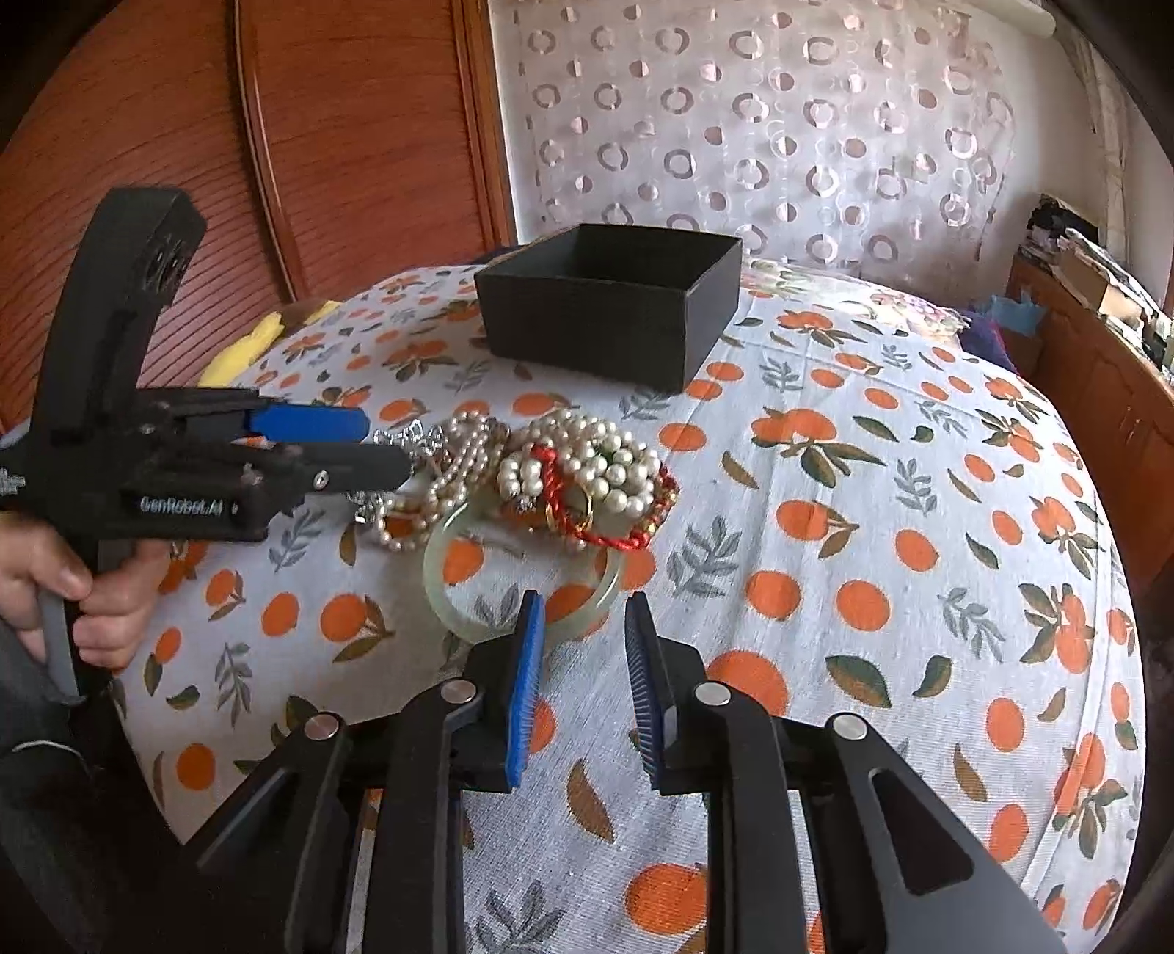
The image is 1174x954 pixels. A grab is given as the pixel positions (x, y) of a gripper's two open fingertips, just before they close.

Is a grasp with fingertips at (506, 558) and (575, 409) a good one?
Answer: Yes

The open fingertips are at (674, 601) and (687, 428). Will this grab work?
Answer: No

